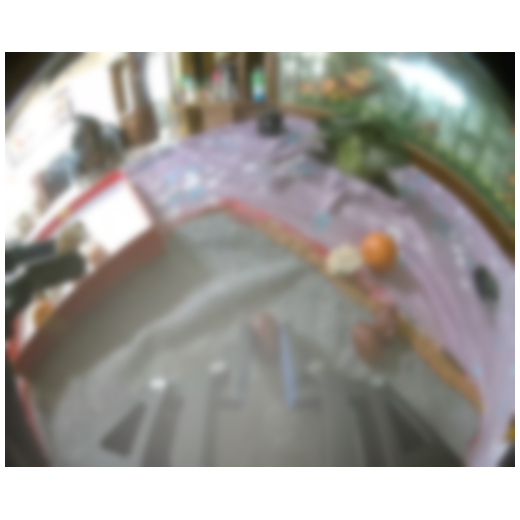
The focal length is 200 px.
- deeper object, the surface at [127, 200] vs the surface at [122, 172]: the surface at [122, 172]
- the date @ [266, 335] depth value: 11.2 cm
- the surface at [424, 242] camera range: 15.7 cm
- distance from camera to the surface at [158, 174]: 26.3 cm
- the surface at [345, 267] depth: 13.1 cm
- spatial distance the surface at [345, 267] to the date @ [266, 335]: 7.2 cm
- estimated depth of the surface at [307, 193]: 21.5 cm
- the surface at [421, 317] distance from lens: 12.6 cm
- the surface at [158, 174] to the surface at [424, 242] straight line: 39.1 cm
